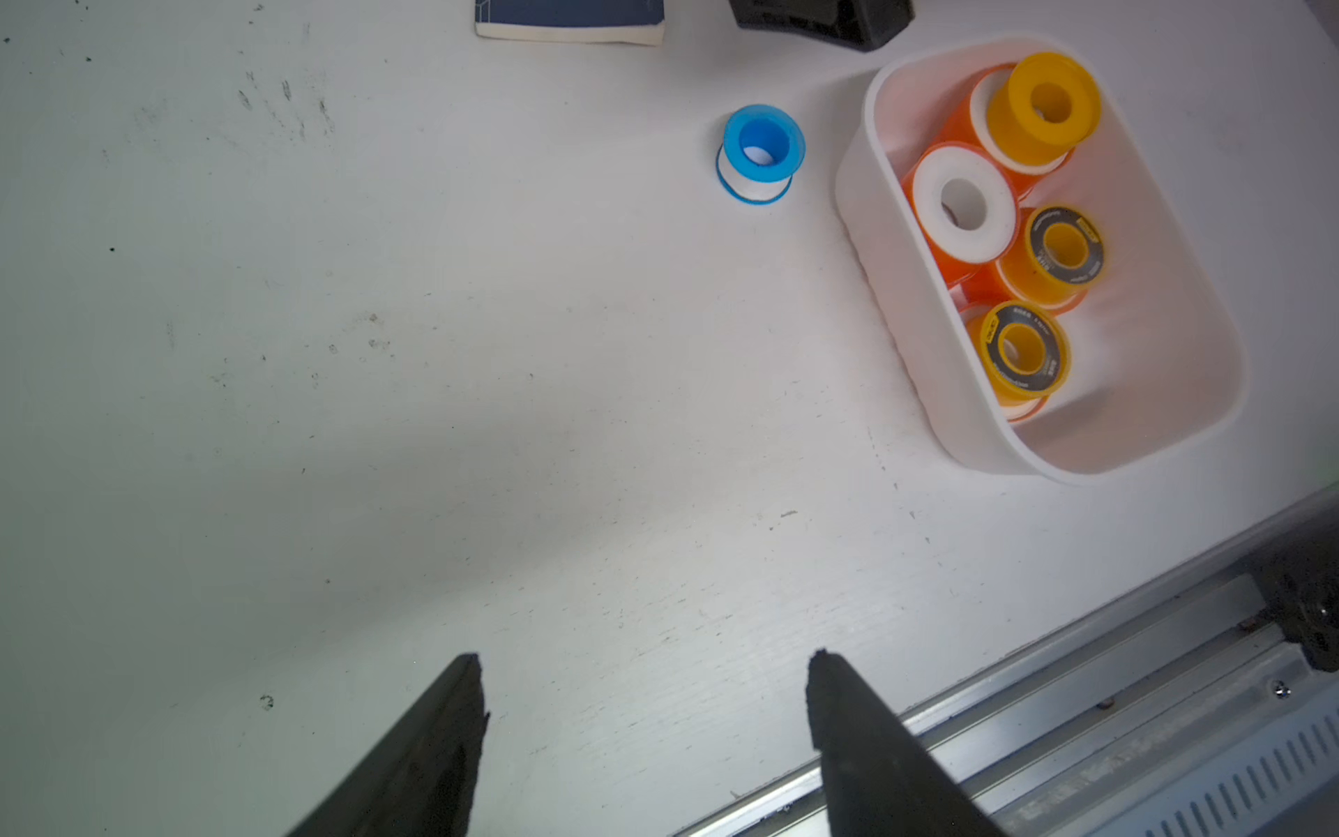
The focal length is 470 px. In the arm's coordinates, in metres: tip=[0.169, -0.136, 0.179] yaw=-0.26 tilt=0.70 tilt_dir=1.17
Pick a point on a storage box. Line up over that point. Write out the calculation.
Storage box: at (1159, 347)
Spot straight below the gripper: (628, 582)
Gap right in the picture ≈ 0.321 m
Gap up in the picture ≈ 0.127 m
Picture right, in the arm's axes = (cos(yaw), sin(yaw)) = (cos(-0.26), sin(-0.26)) = (0.966, -0.257)
Picture up, in the arm's axes = (-sin(yaw), cos(yaw)) = (0.257, 0.966)
Move = gap right * picture right + gap up * picture up = 0.321 * (0.966, -0.257) + 0.127 * (0.257, 0.966) = (0.343, 0.040) m
Target = tip + move = (0.169, -0.136) + (0.343, 0.040) = (0.512, -0.096) m
Distance to move = sqrt(0.343^2 + 0.040^2) = 0.345 m
Already lined up (within 0.02 m)? 0.345 >= 0.02, so no
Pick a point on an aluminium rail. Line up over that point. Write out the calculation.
Aluminium rail: at (1088, 688)
Spot straight below the gripper: (628, 582)
Gap right in the picture ≈ 0.272 m
Gap up in the picture ≈ -0.061 m
Picture right, in the arm's axes = (cos(yaw), sin(yaw)) = (cos(-0.26), sin(-0.26)) = (0.966, -0.257)
Picture up, in the arm's axes = (-sin(yaw), cos(yaw)) = (0.257, 0.966)
Move = gap right * picture right + gap up * picture up = 0.272 * (0.966, -0.257) + (-0.061) * (0.257, 0.966) = (0.247, -0.129) m
Target = tip + move = (0.169, -0.136) + (0.247, -0.129) = (0.416, -0.265) m
Distance to move = sqrt(0.247^2 + (-0.129)^2) = 0.279 m
Already lined up (within 0.02 m)? 0.279 >= 0.02, so no
